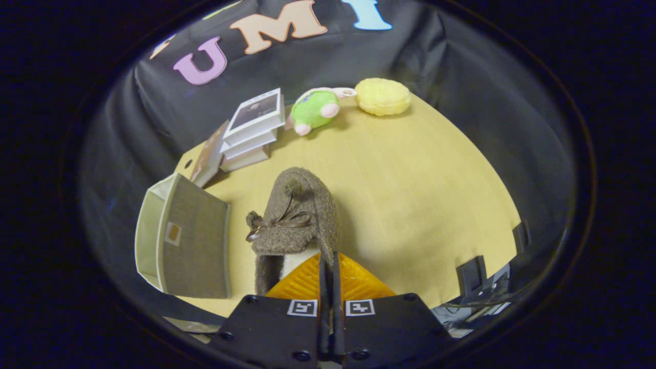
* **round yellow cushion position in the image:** (383, 96)
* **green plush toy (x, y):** (315, 110)
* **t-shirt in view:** no
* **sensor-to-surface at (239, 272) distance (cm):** 28
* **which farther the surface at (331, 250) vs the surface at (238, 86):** surface at (238, 86)
